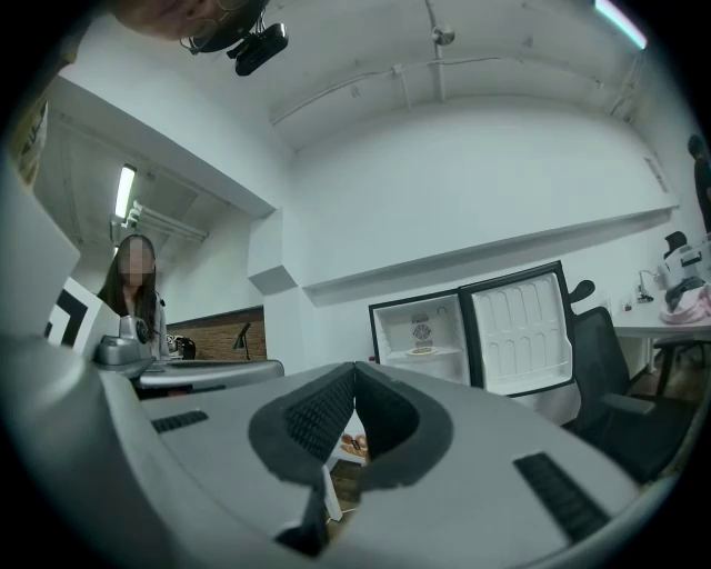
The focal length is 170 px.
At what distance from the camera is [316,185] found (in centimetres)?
130.7

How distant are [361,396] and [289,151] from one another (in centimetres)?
212.1

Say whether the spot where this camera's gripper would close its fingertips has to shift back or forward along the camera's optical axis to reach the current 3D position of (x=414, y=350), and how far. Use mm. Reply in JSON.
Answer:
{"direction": "forward", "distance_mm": 662}

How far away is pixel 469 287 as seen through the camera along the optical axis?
547mm

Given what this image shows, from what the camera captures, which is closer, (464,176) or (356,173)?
(464,176)

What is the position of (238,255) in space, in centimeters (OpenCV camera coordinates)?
(-131.7, -31.2, 163.7)

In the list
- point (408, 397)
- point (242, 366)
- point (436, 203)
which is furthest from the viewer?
point (436, 203)

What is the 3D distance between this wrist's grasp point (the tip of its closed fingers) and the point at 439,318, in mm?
831

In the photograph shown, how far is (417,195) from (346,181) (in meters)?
0.568

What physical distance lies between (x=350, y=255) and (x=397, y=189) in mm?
550

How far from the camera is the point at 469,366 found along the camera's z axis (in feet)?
1.690

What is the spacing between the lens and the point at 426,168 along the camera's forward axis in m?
0.978

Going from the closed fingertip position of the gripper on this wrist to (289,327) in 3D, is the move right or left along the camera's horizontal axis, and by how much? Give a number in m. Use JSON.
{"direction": "left", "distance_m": 0.476}

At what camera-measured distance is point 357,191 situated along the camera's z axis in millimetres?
1140

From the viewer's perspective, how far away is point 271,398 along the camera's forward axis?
6.0cm

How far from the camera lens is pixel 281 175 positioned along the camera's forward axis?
4.286ft

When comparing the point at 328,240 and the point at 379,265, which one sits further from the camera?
the point at 328,240

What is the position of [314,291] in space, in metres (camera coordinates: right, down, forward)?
(-0.329, 0.070, 1.310)

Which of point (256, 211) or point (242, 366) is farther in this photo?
point (256, 211)

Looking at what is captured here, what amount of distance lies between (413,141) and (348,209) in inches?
30.51

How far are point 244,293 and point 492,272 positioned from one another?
2035mm

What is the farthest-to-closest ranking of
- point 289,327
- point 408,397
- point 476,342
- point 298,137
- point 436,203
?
point 298,137 > point 289,327 > point 436,203 > point 476,342 > point 408,397

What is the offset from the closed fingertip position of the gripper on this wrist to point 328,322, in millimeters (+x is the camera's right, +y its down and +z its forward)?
(-203, 247, 1124)

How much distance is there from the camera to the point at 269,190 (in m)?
1.145

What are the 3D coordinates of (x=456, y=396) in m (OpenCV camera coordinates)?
(0.045, 0.051, 0.060)

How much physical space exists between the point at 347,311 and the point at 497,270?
1029mm

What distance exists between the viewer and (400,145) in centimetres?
108.1
